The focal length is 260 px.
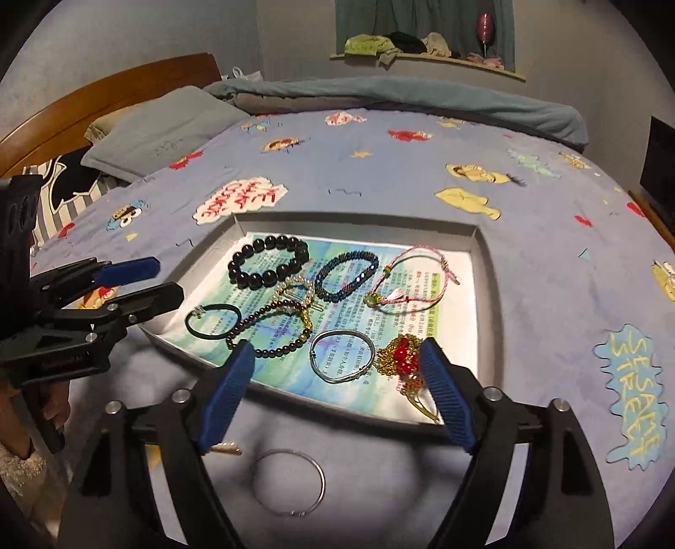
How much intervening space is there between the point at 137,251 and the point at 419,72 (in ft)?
7.311

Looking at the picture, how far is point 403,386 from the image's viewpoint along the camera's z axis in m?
0.160

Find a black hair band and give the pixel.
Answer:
(213, 321)

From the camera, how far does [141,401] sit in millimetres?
161

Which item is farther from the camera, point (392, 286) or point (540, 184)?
point (540, 184)

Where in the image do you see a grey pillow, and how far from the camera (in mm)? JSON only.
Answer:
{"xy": [165, 127], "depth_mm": 708}

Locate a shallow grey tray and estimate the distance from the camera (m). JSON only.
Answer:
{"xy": [485, 270], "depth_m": 0.195}

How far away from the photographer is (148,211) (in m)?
0.430

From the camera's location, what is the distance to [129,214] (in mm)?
438

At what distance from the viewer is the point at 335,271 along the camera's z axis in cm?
25.4

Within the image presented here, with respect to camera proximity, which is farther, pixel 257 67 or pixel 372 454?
pixel 257 67

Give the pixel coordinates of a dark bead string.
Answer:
(270, 327)

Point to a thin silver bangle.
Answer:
[291,483]

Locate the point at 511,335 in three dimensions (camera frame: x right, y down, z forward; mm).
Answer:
(145, 48, 173)

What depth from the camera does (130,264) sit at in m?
0.164

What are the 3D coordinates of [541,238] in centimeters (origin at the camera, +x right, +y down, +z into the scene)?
(27.1, -5.0, 25.8)

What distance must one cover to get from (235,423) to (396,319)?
0.147 metres

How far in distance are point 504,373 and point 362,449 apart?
95mm

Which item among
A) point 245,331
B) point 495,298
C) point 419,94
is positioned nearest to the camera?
point 495,298

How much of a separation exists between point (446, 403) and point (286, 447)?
11.2 centimetres

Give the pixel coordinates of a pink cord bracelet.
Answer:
[416,279]

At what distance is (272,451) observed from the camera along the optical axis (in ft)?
0.445

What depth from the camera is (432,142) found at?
552 millimetres
